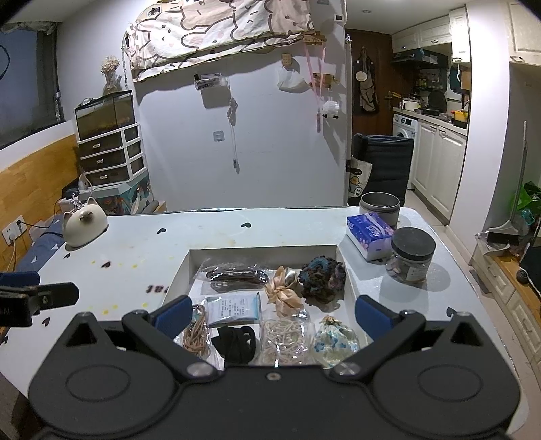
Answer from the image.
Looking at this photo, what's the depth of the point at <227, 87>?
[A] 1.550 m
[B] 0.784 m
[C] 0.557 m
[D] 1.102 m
[D] 1.102 m
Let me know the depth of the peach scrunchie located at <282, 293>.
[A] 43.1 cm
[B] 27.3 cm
[A] 43.1 cm
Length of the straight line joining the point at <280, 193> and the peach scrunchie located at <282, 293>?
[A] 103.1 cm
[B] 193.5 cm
[A] 103.1 cm
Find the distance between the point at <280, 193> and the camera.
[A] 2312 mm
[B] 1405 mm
[B] 1405 mm
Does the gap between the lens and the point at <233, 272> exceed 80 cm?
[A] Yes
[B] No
[B] No
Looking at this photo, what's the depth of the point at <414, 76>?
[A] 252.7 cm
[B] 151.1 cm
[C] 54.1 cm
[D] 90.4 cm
[A] 252.7 cm
